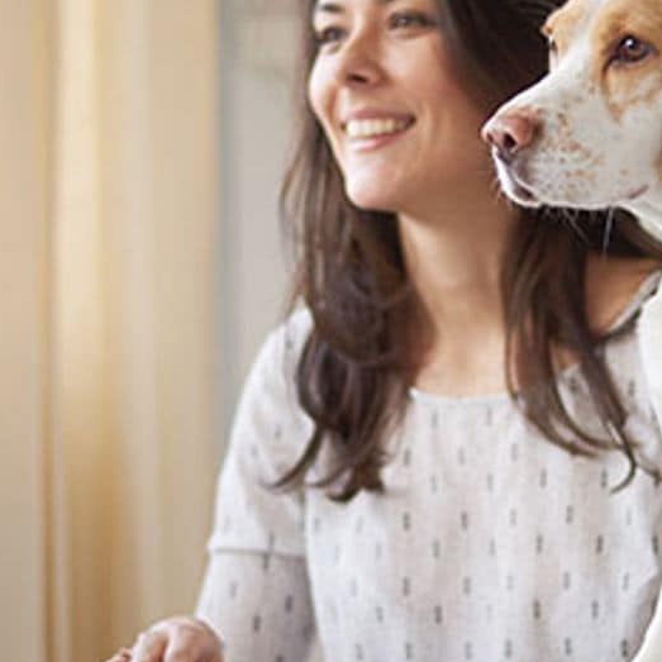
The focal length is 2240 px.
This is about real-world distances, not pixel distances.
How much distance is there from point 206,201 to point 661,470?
1029 mm

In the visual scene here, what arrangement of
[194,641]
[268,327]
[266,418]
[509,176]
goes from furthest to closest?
[268,327], [266,418], [194,641], [509,176]

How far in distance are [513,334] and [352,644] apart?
10.9 inches

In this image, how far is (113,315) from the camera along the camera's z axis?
8.13 ft

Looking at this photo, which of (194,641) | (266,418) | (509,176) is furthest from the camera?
(266,418)

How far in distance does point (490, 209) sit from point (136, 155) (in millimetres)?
796

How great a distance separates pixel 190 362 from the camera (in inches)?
101

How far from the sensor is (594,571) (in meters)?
1.71

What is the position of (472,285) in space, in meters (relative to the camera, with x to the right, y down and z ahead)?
(0.11, -0.04, 1.79)

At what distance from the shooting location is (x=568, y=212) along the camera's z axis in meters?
1.73

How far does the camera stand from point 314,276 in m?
1.87

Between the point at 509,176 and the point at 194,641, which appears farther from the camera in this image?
the point at 194,641

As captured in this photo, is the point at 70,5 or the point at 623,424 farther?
the point at 70,5

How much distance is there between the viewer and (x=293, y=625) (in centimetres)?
184

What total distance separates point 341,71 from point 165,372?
2.71 ft

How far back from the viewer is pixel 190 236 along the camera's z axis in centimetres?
257

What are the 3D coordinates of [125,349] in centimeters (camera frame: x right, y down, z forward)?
(-22, 2, 247)

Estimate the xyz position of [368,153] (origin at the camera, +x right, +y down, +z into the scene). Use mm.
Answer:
(30, -138, 1743)

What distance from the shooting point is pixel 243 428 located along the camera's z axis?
186 cm

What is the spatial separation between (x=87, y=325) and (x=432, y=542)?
31.9 inches

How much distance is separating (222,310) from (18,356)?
22.8 inches

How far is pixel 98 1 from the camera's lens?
2478 millimetres

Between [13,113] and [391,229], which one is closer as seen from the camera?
[391,229]
